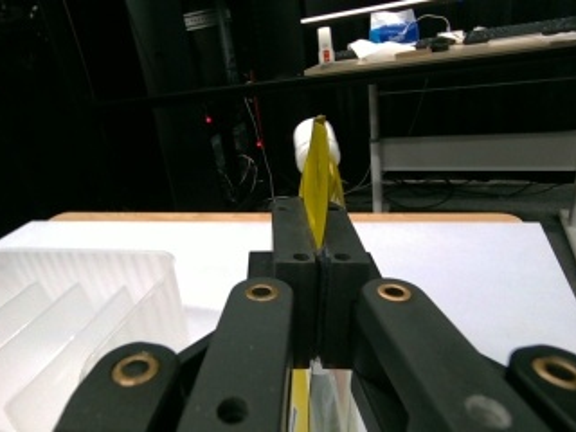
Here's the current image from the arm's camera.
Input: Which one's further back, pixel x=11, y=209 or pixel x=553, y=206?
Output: Pixel x=553, y=206
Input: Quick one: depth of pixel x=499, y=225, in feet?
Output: Approximately 1.4 feet
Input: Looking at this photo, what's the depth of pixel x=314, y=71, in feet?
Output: Approximately 3.9 feet
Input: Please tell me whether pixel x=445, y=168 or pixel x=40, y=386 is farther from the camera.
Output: Pixel x=445, y=168
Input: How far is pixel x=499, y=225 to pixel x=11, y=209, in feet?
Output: Approximately 4.7 feet
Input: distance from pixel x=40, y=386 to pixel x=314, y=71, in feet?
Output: Approximately 3.7 feet
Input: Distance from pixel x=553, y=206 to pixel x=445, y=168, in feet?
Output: Approximately 1.7 feet
